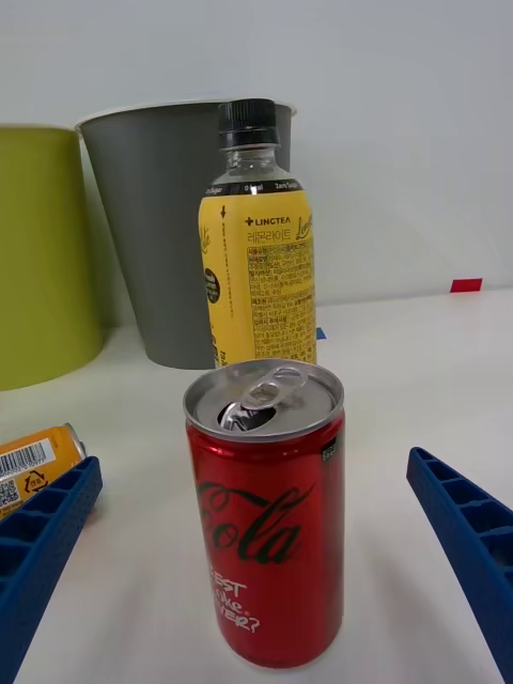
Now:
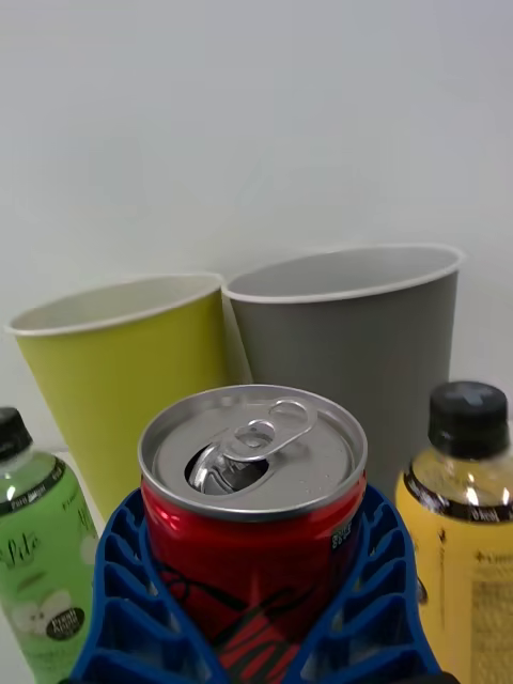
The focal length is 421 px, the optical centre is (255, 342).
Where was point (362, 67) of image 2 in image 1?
out of view
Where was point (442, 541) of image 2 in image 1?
[223, 216]
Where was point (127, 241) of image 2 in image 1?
out of view
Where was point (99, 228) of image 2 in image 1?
out of view
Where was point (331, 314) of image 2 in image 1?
[169, 124]
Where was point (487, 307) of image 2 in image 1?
[331, 194]
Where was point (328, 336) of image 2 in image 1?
[167, 148]
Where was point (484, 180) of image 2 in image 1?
[324, 71]
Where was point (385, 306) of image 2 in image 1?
[216, 119]
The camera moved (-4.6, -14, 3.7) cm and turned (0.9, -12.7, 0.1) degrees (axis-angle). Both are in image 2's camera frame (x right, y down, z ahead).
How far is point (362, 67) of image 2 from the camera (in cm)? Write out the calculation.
Same point in image 1: out of view, so can't triangulate
Depth by eye ≈ 38.4 cm
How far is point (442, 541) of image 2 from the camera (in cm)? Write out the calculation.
Same point in image 1: (223, 216)
Lens distortion: small
Corrected for the turn = (223, 216) rotated by (-0.9, 12.7, -0.1) degrees = (317, 222)
Shift in y = 222 − 541 = -319 px
Pixels from centre = 222 − 342 = -120 px
Depth = (focal length × move down − pixels from centre × move ahead) ÷ shift = (421 × (-14) − (-120) × 3.7) ÷ (-319) = (-5894 − (-444)) ÷ (-319) = -5450 ÷ (-319) = 17.1 cm
